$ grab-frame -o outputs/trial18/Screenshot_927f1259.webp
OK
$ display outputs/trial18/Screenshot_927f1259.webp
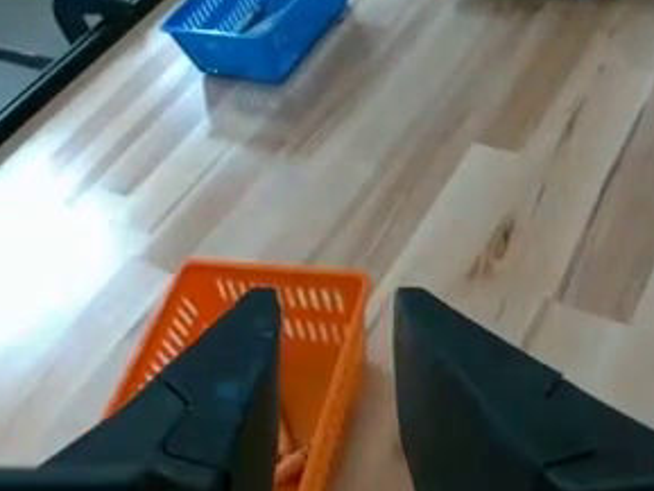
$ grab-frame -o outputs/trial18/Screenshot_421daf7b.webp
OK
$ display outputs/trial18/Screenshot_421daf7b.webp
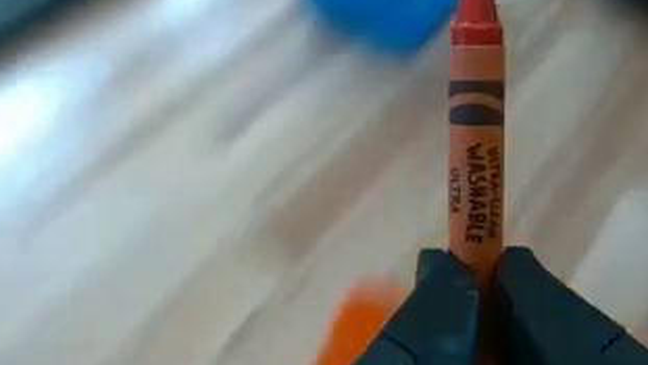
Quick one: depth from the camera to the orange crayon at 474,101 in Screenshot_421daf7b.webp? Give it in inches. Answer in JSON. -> {"value_in": 3.7}
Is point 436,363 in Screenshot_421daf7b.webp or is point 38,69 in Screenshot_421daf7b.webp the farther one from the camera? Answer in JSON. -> {"value": "point 38,69 in Screenshot_421daf7b.webp"}
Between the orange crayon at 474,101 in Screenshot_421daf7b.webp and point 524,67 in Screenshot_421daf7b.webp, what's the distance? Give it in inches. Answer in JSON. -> {"value_in": 16.4}
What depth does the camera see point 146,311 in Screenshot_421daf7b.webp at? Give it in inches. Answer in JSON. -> {"value_in": 14.4}
